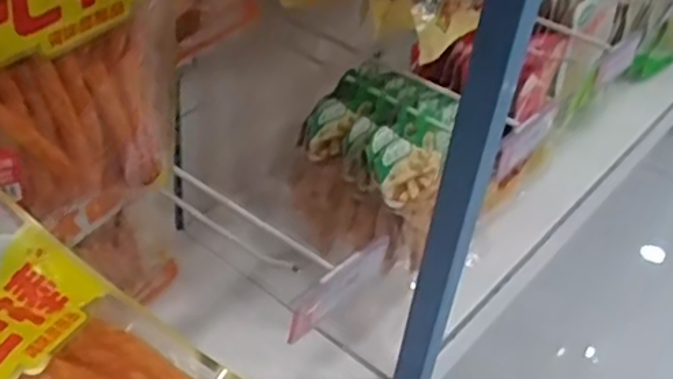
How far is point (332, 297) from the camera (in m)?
0.537
